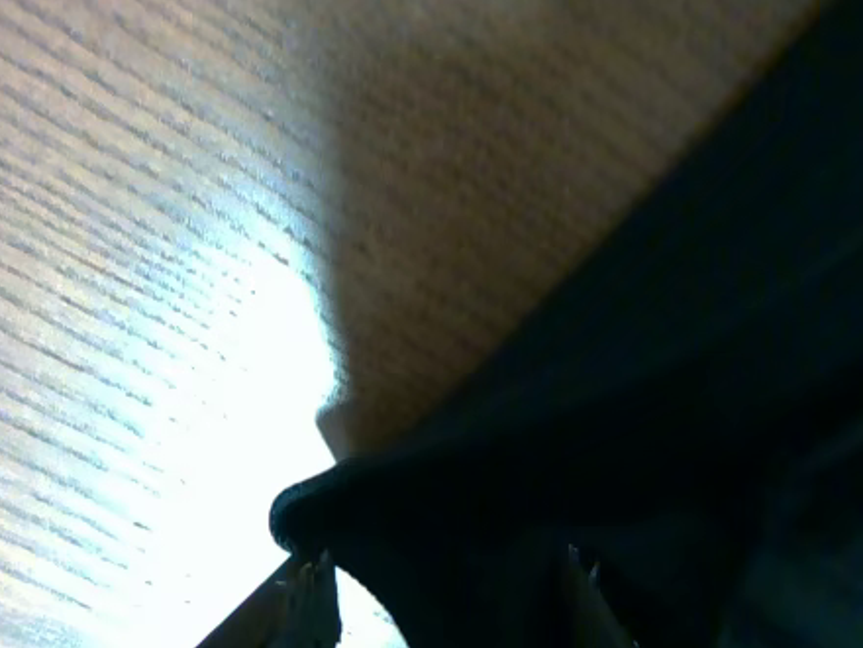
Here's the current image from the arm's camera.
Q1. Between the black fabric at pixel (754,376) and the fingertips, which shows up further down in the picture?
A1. In the picture, the fingertips appear further down.

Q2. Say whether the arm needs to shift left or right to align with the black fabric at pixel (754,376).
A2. Right, no doubt.

